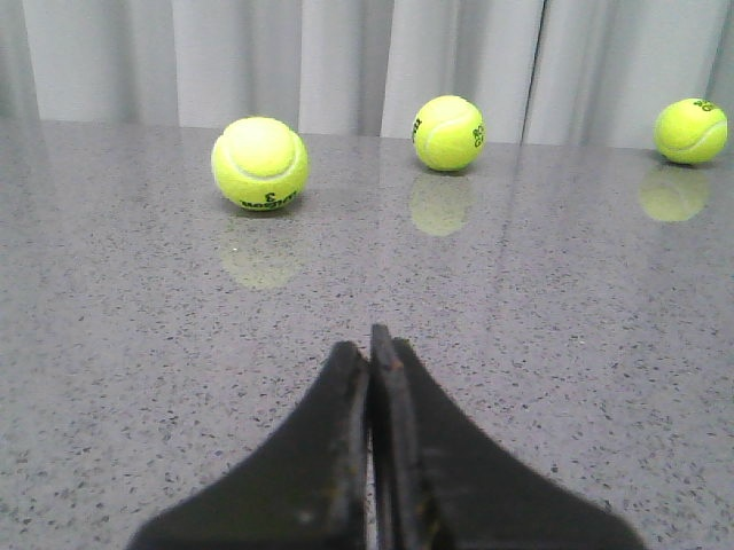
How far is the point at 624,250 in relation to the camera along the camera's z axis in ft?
1.240

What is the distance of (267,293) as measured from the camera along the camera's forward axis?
30.5cm

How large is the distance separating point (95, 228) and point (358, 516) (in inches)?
14.17

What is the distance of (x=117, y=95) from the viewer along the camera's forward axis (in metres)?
0.638

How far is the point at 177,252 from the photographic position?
34.7 cm

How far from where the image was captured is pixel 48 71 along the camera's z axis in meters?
0.608

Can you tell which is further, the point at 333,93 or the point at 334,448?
the point at 333,93

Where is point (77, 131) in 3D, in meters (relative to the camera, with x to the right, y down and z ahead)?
(-0.312, -0.127, 0.608)

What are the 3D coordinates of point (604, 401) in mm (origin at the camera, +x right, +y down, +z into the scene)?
(98, 63, 234)

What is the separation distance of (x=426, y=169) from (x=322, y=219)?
0.165 m

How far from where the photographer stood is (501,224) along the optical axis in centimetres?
41.3

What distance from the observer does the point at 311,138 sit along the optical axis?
0.623 m

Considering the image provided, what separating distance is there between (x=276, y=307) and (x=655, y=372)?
0.182 meters

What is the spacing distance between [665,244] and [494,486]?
14.73 inches

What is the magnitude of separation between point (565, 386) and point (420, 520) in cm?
19.3

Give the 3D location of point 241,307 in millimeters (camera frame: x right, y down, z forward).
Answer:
(-66, 30, 291)

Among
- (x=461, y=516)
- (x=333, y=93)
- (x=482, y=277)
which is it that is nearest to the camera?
(x=461, y=516)

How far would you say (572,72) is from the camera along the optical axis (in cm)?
62.1

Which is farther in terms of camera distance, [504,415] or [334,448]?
[504,415]

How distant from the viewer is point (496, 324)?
0.286 metres

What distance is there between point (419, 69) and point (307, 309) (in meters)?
0.406

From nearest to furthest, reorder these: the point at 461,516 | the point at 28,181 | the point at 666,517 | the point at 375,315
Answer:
1. the point at 461,516
2. the point at 666,517
3. the point at 375,315
4. the point at 28,181

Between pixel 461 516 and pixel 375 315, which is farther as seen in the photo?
pixel 375 315
